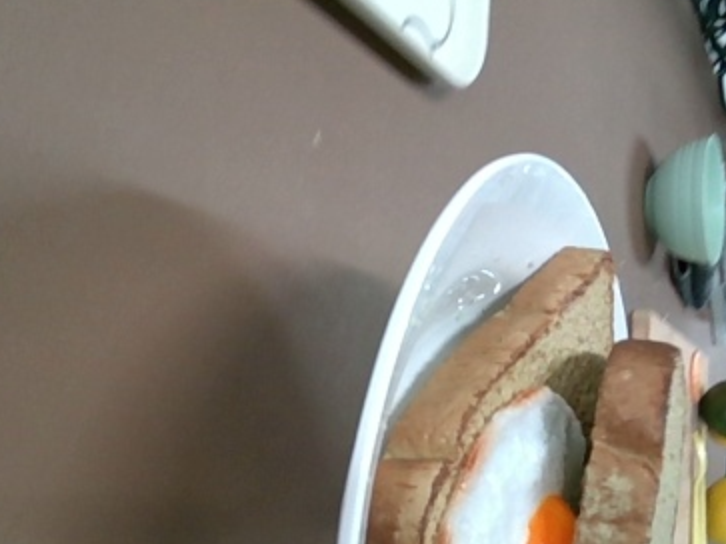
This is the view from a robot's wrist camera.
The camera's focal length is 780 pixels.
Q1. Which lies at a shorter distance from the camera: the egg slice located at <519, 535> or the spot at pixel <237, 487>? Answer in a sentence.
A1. Of the spot at pixel <237, 487> and the egg slice located at <519, 535>, the one nearer the lens is the egg slice located at <519, 535>.

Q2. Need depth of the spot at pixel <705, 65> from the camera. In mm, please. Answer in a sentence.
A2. In this image, the depth of the spot at pixel <705, 65> is roughly 1023 mm.

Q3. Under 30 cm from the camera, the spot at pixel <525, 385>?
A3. Yes.

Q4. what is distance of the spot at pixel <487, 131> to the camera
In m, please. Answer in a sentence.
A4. The range from the camera to the spot at pixel <487, 131> is 0.408 m.

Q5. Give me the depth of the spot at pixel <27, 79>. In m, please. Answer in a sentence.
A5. The spot at pixel <27, 79> sits 0.184 m from the camera.

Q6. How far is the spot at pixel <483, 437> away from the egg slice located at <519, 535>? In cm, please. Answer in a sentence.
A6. The straight-line distance between the spot at pixel <483, 437> and the egg slice located at <519, 535> is 3.0 cm.

